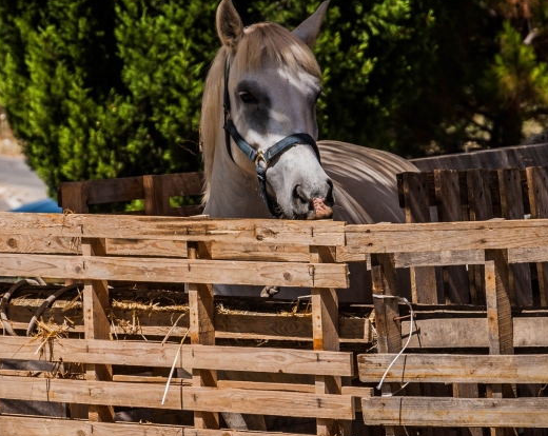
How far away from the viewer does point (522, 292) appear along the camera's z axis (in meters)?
9.10

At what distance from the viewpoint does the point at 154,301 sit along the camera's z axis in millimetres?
7513

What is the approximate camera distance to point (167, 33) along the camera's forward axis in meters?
16.8

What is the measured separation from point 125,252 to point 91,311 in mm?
266

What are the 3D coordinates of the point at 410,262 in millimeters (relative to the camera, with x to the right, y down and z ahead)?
(465, 153, 6520)

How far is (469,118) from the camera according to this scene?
21167 mm

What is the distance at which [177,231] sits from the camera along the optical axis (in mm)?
6947

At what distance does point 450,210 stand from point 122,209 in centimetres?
961

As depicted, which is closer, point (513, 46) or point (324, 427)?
point (324, 427)

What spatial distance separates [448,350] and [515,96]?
12.7 metres

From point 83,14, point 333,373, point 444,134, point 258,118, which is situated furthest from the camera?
point 444,134

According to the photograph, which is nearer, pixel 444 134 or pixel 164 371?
pixel 164 371

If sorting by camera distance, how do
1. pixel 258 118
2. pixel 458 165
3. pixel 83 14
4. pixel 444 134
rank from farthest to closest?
pixel 444 134, pixel 83 14, pixel 458 165, pixel 258 118

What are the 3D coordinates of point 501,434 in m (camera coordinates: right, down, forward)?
(0.77, 0.74, 6.51)

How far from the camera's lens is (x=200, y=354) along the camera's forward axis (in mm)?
6842

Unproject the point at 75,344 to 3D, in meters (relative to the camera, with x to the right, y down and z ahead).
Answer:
(-0.75, 0.48, 7.18)

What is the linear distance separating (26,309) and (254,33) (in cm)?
186

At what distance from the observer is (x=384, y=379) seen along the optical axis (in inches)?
253

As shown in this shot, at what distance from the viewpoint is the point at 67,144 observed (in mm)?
17893

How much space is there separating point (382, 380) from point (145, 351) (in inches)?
38.9

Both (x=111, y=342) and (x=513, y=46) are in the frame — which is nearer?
(x=111, y=342)

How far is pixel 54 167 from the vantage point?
61.8 feet

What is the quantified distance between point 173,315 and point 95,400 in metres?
0.51
